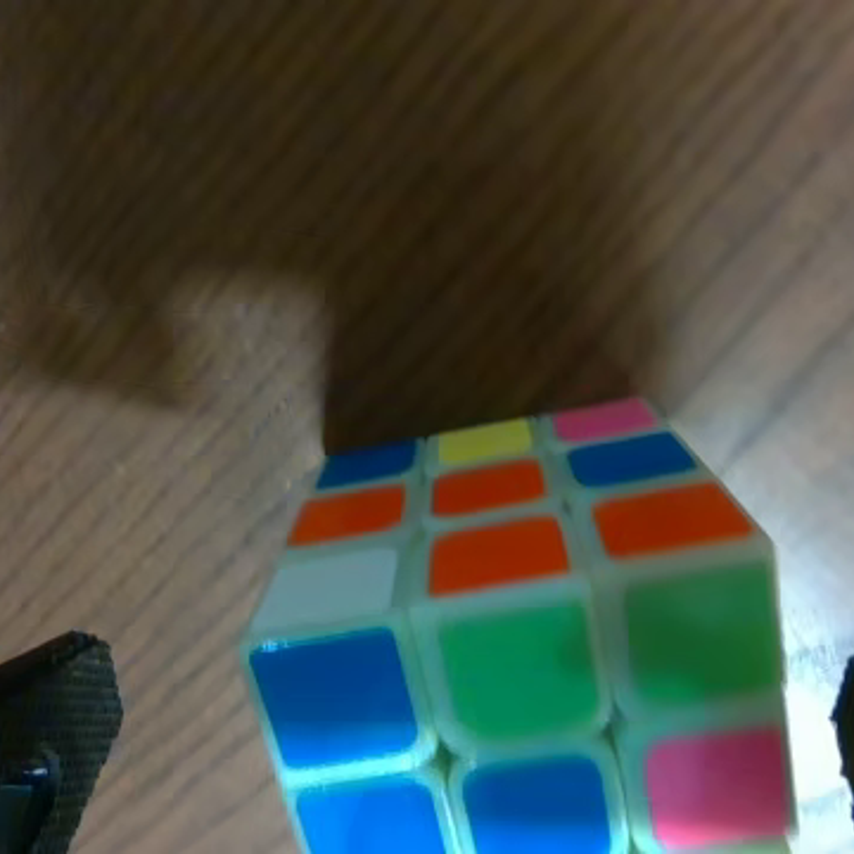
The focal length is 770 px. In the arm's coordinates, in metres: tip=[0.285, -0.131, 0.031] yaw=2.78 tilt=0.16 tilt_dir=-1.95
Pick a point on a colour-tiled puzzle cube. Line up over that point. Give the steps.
Colour-tiled puzzle cube: at (511, 651)
Spot straight below the gripper: (468, 706)
Error right in the image ≈ 0.005 m
Error up in the image ≈ 0.016 m
Image right, in the arm's axes = (cos(yaw), sin(yaw)) = (cos(2.78), sin(2.78)) = (-0.935, 0.354)
Image up, in the arm's axes = (-sin(yaw), cos(yaw)) = (-0.354, -0.935)
Move = error right × image right + error up × image up = 0.005 × (-0.935, 0.354) + 0.016 × (-0.354, -0.935) = (-0.010, -0.013) m
Target = tip + move = (0.285, -0.131) + (-0.010, -0.013) = (0.275, -0.144) m
Length of the move = √((-0.010)² + (-0.013)²) = 0.016 m
Lined up before moving (within 0.02 m)? 0.016 < 0.02, so yes
